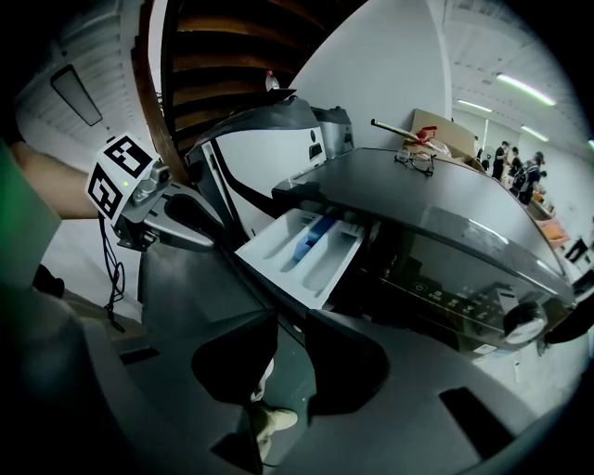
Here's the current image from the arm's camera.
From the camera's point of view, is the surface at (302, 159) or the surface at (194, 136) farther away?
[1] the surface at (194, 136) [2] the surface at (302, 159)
[1] the surface at (194, 136)
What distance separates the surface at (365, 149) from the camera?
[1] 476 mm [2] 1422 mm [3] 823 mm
[1] 476 mm
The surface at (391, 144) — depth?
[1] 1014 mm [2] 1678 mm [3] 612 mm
[1] 1014 mm
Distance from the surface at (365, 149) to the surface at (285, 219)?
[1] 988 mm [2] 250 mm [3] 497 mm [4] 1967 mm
[3] 497 mm
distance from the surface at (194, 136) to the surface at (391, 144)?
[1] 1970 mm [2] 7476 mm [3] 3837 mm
[1] 1970 mm
